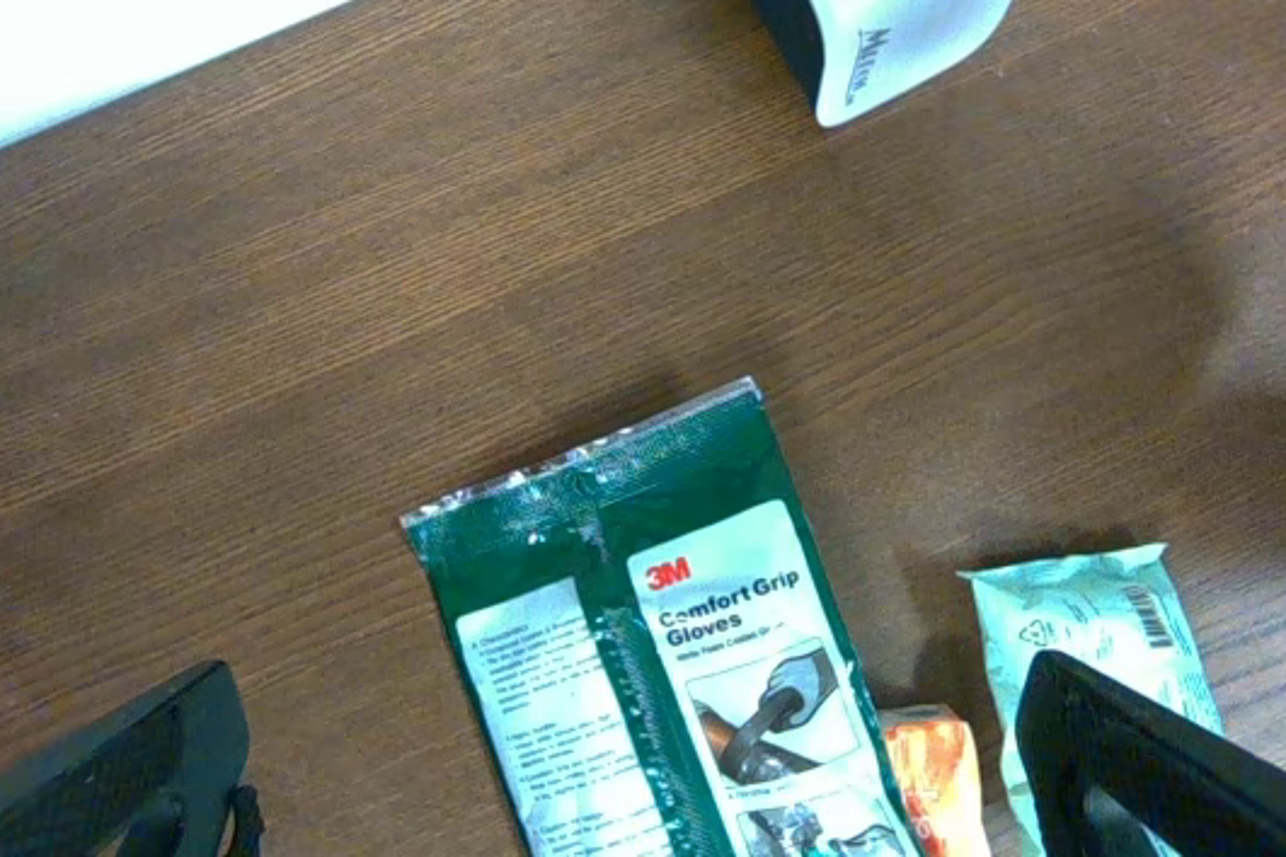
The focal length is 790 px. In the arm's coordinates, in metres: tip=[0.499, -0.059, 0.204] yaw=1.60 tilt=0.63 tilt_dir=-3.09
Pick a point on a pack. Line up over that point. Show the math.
Pack: pixel (659, 662)
Spot straight below the gripper: (642, 608)
Offset right in the image ≈ 0.006 m
Offset up in the image ≈ -0.018 m
Image right, in the arm's axes = (cos(yaw), sin(yaw)) = (cos(1.60), sin(1.60)) = (-0.029, 1.000)
Image up, in the arm's axes = (-sin(yaw), cos(yaw)) = (-1.000, -0.029)
Move = offset right · image right + offset up · image up = 0.006 · (-0.029, 1.000) + (-0.018) · (-1.000, -0.029) = (0.018, 0.007) m
Goal = tip + move = (0.499, -0.059) + (0.018, 0.007) = (0.517, -0.052) m
Distance to move = √(0.018² + 0.007²) = 0.019 m
Lined up to begin with (within 0.02 m)? 0.019 < 0.02, so yes
